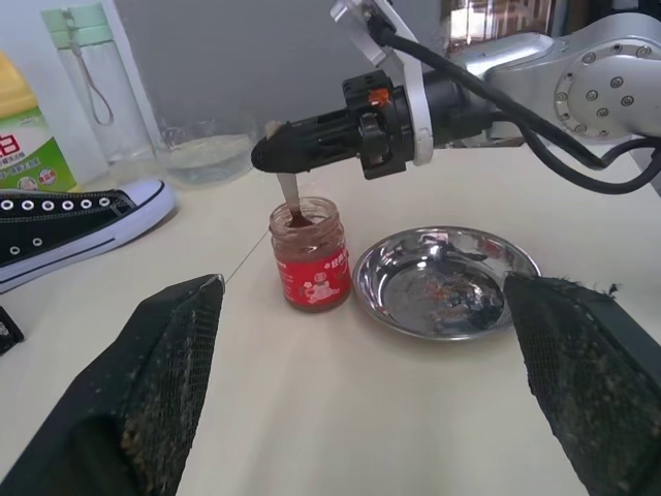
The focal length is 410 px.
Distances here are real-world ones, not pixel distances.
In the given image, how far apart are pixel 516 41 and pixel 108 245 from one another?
44.0 centimetres

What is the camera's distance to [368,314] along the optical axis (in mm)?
322

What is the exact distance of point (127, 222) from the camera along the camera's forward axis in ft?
1.531

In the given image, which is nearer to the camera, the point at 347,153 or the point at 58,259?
the point at 347,153

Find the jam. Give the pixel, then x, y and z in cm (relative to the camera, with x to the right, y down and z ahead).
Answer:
(310, 254), at (-1.4, 0.2, 29.9)

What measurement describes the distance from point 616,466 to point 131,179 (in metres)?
0.657

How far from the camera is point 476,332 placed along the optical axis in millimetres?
267

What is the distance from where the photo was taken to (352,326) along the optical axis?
0.314 meters

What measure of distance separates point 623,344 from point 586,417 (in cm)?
1.6

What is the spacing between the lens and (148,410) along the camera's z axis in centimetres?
6.2

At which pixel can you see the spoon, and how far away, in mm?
(289, 193), 303 mm

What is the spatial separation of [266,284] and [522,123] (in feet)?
0.799

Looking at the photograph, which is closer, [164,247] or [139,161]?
[164,247]

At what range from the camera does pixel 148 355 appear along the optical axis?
63mm

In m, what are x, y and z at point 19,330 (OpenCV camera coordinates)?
(-0.269, 0.068, 0.350)

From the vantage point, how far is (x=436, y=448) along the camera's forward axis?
22.5 cm

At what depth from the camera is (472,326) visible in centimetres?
28.7

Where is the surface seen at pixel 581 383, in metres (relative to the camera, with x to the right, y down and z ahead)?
(0.044, 0.023, 0.070)

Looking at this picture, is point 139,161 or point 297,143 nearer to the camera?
point 297,143
